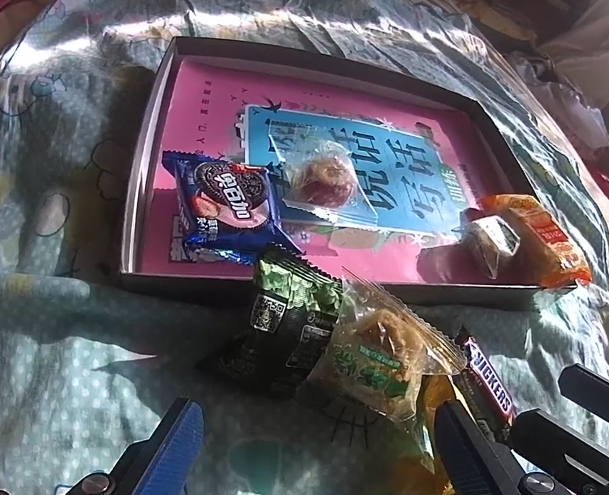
(1) Find the depth of the orange packet seen at x=544, y=237. Give it in centimetres.
Solution: 24.2 cm
(2) Estimate how far from the lens the round wrapped cake seen at x=493, y=240 is. Give it in centimetres.
Solution: 23.7 cm
(3) Tell me which of the teal cartoon-print sheet seen at x=16, y=350 and the spot at pixel x=75, y=272 sits nearer to the lens.
Solution: the teal cartoon-print sheet seen at x=16, y=350
(4) From this vantage point, how far off is the spot at pixel x=157, y=160? Give it in centimetres.
Solution: 22.3 cm
(5) depth check: the green-black pack seen at x=280, y=331 beyond the spot at pixel x=340, y=155?
Solution: no
